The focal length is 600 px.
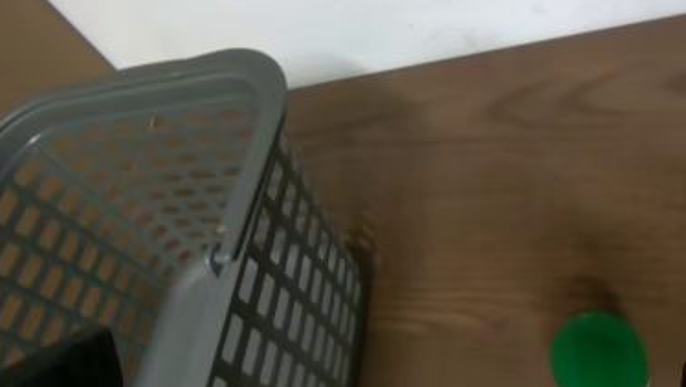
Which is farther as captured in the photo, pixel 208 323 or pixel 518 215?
pixel 518 215

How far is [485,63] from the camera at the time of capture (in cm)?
70.5

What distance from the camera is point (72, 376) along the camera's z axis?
9.1cm

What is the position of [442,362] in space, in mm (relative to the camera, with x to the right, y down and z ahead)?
(90, 150, 537)

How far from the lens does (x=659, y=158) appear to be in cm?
54.9

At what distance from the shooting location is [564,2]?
25.12 inches

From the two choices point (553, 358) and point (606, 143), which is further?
point (606, 143)

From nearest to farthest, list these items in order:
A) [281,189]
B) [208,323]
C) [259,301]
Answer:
[208,323]
[259,301]
[281,189]

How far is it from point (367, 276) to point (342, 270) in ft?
0.327

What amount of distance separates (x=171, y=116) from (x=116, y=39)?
1.265 ft

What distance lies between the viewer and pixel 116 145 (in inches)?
21.07

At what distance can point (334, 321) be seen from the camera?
0.499m

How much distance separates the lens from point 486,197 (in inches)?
23.91

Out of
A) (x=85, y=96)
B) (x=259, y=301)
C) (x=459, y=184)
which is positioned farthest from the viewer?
(x=459, y=184)

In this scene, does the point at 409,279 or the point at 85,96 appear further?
the point at 409,279

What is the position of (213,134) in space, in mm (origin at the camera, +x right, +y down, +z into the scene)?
(-104, -49, 493)

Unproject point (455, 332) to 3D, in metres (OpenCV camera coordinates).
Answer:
(0.104, 0.126, 0.547)

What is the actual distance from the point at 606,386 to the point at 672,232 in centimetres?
18.5

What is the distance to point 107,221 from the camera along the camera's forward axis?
597 mm

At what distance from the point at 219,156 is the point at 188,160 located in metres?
0.033

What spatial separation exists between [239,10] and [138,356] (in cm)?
40.8

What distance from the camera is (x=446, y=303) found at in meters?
0.565

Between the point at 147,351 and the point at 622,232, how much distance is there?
48.7cm
